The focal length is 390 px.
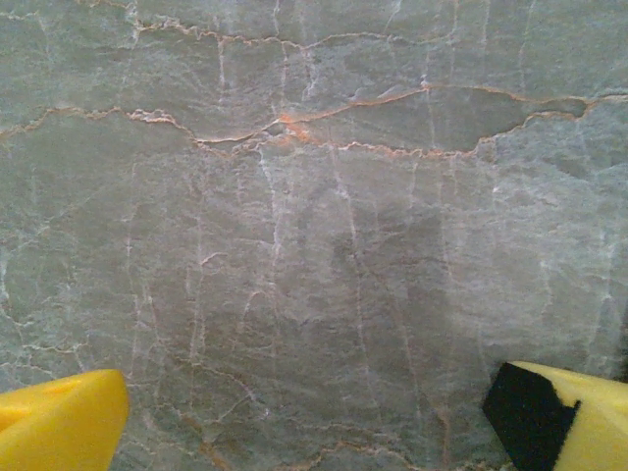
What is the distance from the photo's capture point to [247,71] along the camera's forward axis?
0.346ft

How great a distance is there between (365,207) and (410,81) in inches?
1.33

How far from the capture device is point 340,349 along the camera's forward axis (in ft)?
0.321

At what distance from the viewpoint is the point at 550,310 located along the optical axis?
89mm

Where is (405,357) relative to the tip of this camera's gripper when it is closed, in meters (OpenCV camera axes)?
(0.023, -0.005, 0.001)

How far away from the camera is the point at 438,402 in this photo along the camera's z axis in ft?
0.304

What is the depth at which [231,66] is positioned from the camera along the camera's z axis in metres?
0.107

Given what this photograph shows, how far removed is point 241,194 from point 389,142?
0.041 metres

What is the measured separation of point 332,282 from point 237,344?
3.1 cm

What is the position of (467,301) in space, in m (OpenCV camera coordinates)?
(0.038, 0.016, 0.092)

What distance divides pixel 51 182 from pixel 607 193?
150 millimetres

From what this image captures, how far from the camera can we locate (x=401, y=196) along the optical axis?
0.096m

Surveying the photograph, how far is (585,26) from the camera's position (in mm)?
90

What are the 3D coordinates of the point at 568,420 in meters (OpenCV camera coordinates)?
(0.048, 0.034, 0.071)

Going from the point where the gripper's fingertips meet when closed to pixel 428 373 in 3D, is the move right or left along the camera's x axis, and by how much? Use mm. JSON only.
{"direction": "right", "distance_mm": 28}

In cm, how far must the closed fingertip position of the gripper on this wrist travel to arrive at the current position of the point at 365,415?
1.6

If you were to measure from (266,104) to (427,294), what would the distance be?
0.213 feet

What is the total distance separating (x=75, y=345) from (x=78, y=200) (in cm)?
4.3

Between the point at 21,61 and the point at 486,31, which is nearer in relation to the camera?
the point at 486,31

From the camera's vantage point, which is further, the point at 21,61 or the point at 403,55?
the point at 21,61

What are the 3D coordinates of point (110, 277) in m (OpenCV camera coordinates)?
(-0.057, 0.012, 0.111)

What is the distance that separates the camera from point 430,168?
0.095 meters

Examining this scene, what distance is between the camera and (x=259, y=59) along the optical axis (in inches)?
4.14

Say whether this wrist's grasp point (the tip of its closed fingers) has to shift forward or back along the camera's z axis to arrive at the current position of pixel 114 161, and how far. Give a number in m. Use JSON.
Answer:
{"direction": "forward", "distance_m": 0.019}
